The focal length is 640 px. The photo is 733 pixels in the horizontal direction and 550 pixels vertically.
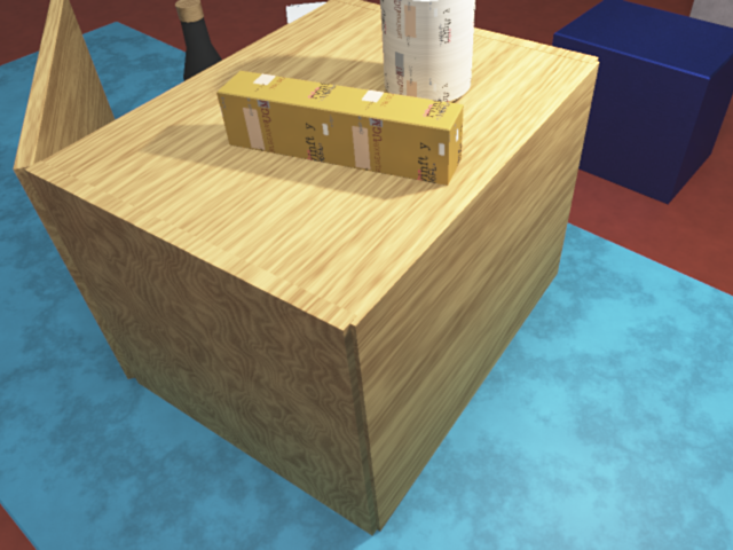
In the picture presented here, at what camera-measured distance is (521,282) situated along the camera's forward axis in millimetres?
625

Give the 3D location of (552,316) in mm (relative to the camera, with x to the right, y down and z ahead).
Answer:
(207, 47, 700)

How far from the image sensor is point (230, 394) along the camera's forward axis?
532mm

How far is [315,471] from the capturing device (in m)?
0.526

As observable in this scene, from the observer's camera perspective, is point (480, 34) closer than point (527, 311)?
Yes

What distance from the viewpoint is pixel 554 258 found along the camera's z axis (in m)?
0.706

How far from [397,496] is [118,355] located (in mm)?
311

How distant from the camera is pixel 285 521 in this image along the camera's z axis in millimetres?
557

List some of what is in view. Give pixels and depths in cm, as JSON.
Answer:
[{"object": "box", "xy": [344, 126], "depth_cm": 44.5}]

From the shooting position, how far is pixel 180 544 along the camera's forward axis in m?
0.551

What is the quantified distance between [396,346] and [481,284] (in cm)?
13.1

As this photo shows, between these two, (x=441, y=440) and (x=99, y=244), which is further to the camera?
(x=441, y=440)

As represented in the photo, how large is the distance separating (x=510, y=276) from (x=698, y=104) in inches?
51.47

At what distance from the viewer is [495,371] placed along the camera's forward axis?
0.653 metres

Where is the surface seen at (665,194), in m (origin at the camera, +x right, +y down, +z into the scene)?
(0.861, -0.232, 1.792)

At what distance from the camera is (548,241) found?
651 millimetres

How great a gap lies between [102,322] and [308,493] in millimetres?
250
